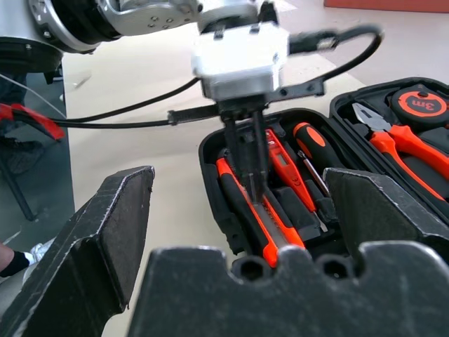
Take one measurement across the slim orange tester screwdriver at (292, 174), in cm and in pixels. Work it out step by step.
Real span ≈ 1.8 cm
Edges: (283, 181), (298, 170)
Apparent span = √((298 - 283)² + (181 - 170)²) = 19 px
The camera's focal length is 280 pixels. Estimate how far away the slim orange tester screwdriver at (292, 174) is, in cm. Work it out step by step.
Depth = focal length × real span / apparent span = 280 × 1.8 / 19 = 26.5 cm
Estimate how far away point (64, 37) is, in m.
0.240
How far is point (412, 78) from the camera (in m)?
0.322
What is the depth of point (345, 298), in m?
0.045
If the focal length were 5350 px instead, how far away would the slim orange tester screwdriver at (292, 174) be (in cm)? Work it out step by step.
Depth = focal length × real span / apparent span = 5350 × 1.8 / 19 = 506.8 cm
